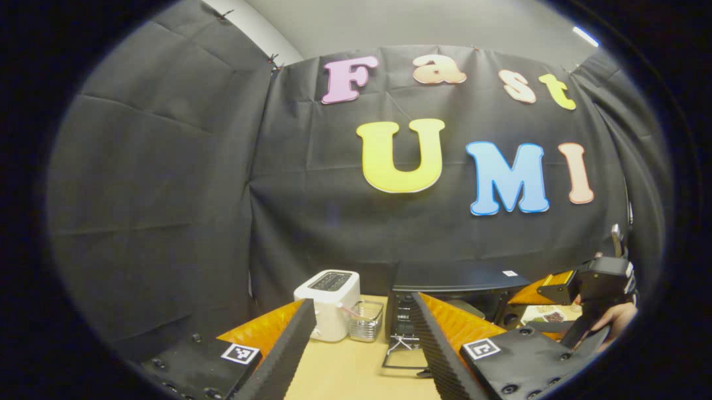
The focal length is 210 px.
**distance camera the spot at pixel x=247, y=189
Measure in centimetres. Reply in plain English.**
The camera sees the spot at pixel x=247, y=189 at a depth of 86.0 centimetres.

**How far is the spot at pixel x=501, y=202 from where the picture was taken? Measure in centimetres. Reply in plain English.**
Looking through the camera, the spot at pixel x=501, y=202 is about 64.8 centimetres away.

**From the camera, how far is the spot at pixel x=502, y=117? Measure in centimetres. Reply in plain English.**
Seen from the camera, the spot at pixel x=502, y=117 lies at a depth of 68.4 centimetres.

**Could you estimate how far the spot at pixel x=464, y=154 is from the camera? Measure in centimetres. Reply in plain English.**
The spot at pixel x=464, y=154 has a depth from the camera of 71.5 centimetres.

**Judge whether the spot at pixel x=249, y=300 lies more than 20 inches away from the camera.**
yep

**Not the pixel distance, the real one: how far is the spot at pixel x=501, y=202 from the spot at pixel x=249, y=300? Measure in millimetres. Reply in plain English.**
In the real scene, the spot at pixel x=501, y=202 and the spot at pixel x=249, y=300 are separated by 1138 millimetres, point to point.

